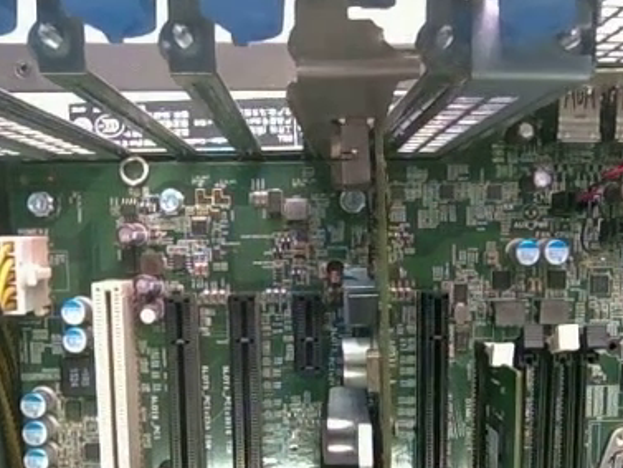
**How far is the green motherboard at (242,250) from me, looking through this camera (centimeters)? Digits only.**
21.3

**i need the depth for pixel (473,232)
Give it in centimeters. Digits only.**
21.3

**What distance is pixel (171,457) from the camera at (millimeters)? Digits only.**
211

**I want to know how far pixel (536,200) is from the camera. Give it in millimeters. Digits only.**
214

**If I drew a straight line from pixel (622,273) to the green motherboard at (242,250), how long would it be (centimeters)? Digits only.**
12.7

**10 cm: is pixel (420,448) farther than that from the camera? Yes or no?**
yes

